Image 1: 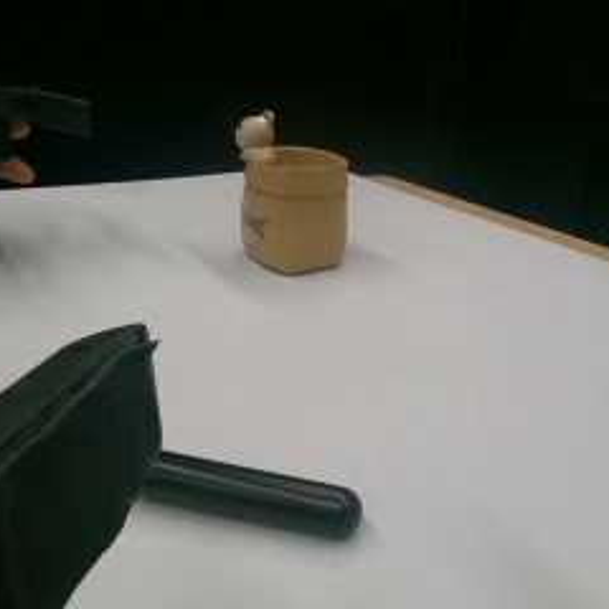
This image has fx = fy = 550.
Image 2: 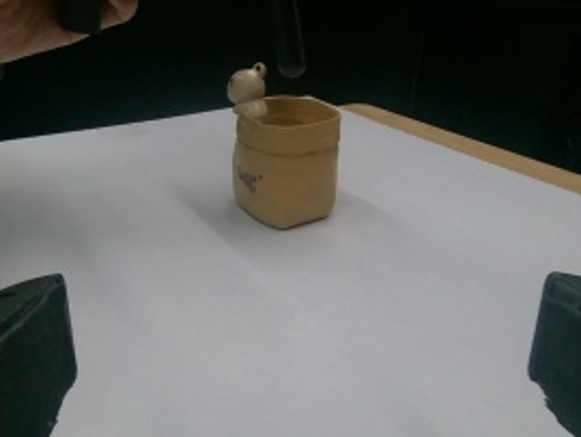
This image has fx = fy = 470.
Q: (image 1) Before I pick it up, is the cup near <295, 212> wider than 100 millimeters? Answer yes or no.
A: no
